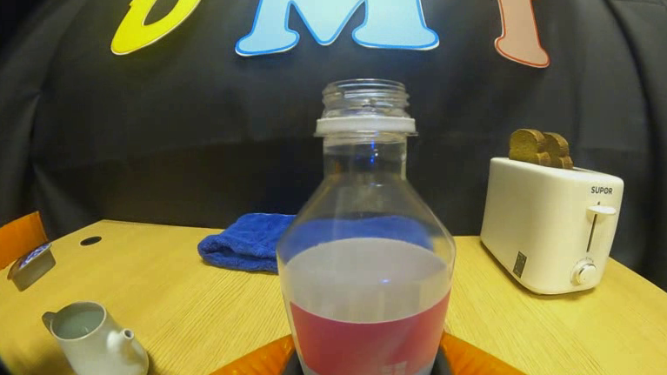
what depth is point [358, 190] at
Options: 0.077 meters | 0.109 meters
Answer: 0.077 meters
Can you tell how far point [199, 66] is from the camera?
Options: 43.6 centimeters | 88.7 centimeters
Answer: 43.6 centimeters
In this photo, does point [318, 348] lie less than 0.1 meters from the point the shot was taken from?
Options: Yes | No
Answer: Yes
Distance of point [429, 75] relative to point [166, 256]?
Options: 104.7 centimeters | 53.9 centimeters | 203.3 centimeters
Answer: 53.9 centimeters
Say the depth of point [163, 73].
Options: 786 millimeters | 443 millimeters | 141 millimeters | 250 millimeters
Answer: 443 millimeters
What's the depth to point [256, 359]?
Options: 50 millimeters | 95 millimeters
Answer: 95 millimeters
